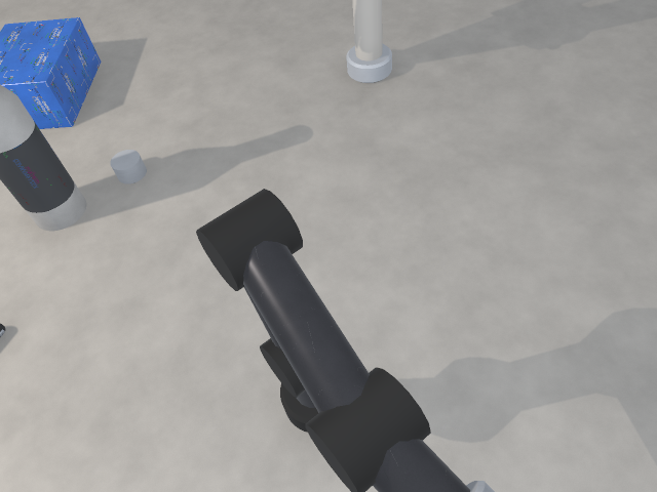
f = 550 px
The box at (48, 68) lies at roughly 35 in from the camera.
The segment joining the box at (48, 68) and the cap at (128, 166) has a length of 9 in.
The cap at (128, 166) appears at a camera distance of 32 in.
